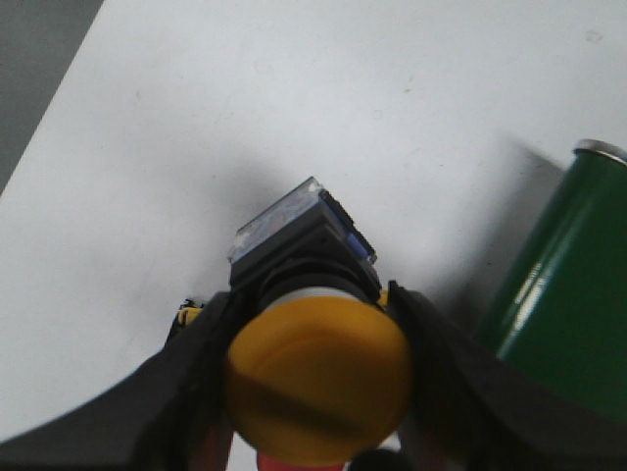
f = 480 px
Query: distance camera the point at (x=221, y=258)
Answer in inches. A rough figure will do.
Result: The point at (x=221, y=258) sits about 10 in away.
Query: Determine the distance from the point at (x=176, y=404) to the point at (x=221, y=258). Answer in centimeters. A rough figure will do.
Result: approx 20 cm
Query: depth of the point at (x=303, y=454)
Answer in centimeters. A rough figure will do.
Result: Roughly 9 cm from the viewpoint.
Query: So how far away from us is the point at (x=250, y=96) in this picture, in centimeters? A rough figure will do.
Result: Close to 26 cm.
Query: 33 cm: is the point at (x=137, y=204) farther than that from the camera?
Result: No
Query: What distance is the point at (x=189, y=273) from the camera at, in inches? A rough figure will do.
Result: Estimated at 10 in.
